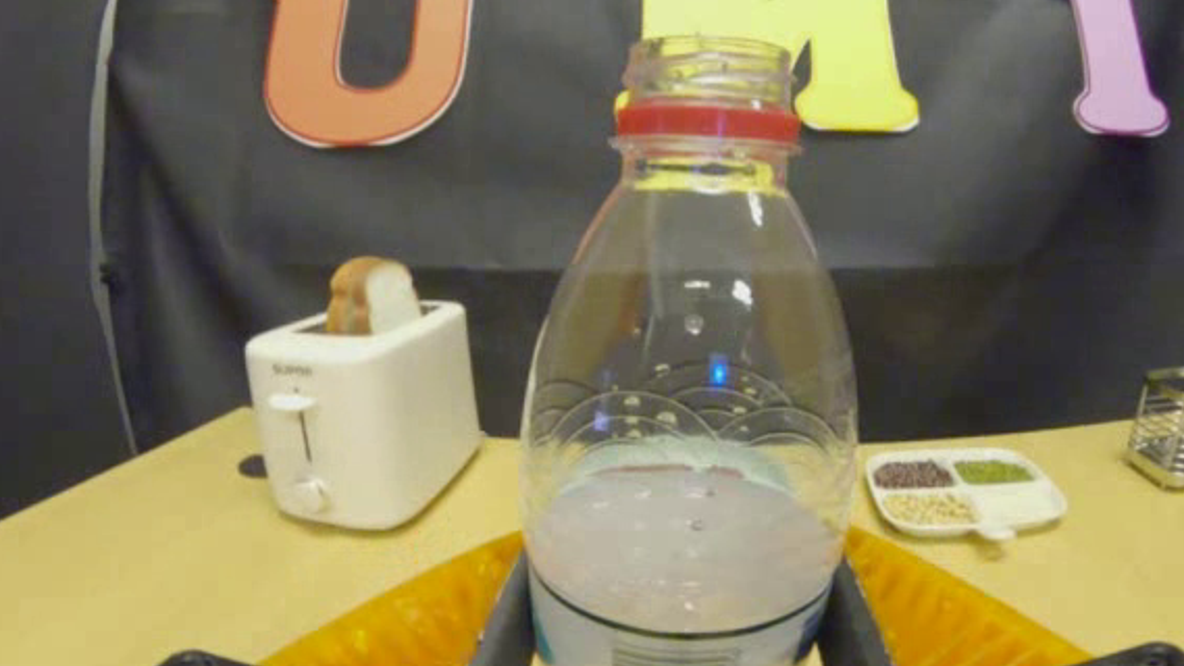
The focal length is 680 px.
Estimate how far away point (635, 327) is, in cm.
10.2
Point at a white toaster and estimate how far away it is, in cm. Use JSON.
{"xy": [361, 396], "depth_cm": 43.5}
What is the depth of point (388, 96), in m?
0.72
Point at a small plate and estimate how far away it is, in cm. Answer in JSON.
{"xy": [960, 490], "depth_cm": 49.1}
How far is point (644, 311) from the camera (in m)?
0.10
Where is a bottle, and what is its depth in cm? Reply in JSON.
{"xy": [693, 359], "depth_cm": 10.0}
